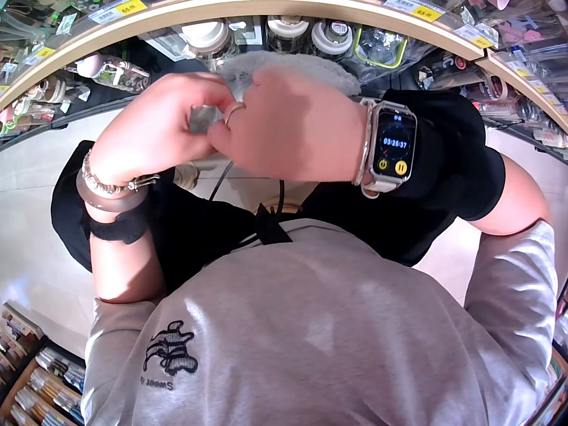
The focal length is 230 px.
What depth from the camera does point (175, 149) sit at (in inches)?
5.67

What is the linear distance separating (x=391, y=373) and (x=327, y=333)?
0.188 ft

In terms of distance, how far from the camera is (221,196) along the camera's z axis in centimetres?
68.1

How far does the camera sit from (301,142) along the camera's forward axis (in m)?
0.13

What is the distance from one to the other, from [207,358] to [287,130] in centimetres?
15.8

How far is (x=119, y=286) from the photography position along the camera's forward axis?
0.587 ft

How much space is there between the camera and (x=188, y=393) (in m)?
0.11

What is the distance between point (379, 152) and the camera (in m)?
0.12

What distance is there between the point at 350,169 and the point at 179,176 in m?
0.57

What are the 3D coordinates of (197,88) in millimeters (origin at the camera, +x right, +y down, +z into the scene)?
(-61, -89, 140)

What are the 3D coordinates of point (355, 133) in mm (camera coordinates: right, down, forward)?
(43, -46, 127)

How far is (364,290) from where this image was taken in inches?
5.98

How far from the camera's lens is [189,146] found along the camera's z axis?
0.15m

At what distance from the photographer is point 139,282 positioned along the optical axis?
0.673 ft

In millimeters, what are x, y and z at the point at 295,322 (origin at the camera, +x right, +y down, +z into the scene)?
(9, 79, 154)

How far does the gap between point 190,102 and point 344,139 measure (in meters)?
0.11
